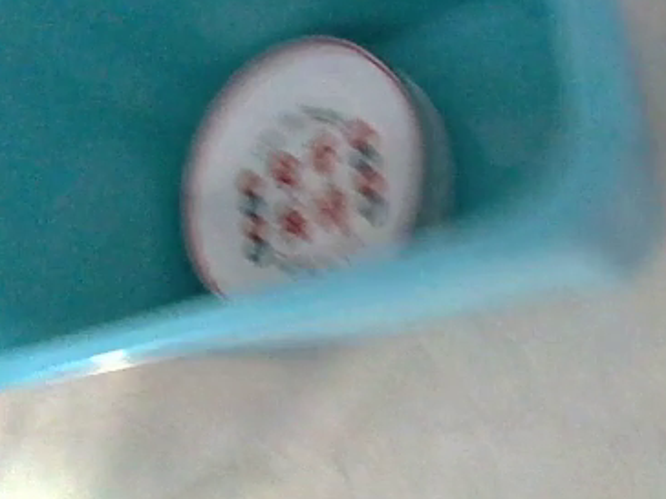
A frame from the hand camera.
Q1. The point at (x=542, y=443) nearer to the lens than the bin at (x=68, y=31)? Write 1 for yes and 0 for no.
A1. 1

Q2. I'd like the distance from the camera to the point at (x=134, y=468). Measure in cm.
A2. From where the picture was taken, the point at (x=134, y=468) is about 53.0cm away.

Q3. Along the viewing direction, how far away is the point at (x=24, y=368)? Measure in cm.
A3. Along the camera's viewing axis, the point at (x=24, y=368) is 31.5cm out.

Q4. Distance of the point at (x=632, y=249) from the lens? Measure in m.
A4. The point at (x=632, y=249) appears at a camera distance of 0.350m.

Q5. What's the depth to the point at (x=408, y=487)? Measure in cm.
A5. In camera coordinates, the point at (x=408, y=487) has a depth of 40.0cm.

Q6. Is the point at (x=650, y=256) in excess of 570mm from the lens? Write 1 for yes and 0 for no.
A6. 0

